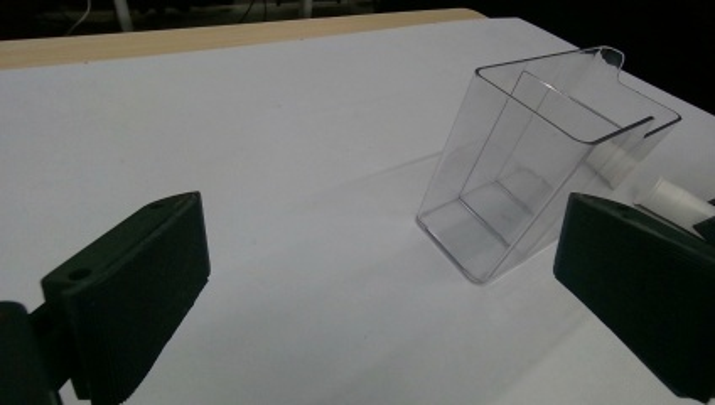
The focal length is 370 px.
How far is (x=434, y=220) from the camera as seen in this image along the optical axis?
222 mm

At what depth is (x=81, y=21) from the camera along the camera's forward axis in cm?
138.5

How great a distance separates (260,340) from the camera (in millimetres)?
166

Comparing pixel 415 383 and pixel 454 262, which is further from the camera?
pixel 454 262

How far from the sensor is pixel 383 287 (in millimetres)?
196

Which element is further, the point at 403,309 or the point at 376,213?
the point at 376,213

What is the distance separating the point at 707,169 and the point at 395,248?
35.1 cm

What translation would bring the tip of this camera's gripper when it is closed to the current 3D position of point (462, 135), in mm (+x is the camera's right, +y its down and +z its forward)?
(41, -35, 67)

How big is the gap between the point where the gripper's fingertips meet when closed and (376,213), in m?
0.120

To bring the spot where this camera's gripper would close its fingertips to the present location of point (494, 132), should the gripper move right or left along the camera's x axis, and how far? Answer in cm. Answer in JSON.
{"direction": "right", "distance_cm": 5.1}

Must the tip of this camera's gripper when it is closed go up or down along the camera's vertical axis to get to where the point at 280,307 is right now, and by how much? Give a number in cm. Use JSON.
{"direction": "down", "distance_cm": 4.9}

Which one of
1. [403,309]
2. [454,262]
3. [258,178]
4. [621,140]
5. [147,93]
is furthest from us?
[147,93]

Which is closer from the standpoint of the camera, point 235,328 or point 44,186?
point 235,328

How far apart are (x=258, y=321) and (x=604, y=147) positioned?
0.166 meters

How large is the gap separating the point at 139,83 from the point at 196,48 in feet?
0.351

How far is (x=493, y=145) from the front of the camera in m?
0.167

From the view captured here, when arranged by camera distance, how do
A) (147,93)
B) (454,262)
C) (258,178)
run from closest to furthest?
(454,262) < (258,178) < (147,93)

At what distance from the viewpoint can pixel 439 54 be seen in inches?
16.41

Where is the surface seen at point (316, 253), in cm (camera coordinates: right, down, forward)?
(-2.3, 2.8, 20.3)

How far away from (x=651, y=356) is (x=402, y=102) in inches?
11.18

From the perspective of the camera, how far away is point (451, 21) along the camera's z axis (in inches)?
21.68

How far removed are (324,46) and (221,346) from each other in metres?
0.317

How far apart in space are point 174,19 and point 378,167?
5.796 feet

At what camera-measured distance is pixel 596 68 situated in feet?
0.723

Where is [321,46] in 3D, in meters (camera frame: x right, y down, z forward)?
(-0.038, -0.162, 0.379)

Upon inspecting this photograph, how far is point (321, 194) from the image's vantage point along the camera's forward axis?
235mm

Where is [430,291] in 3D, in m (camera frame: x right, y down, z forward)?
(0.040, 0.048, 0.200)
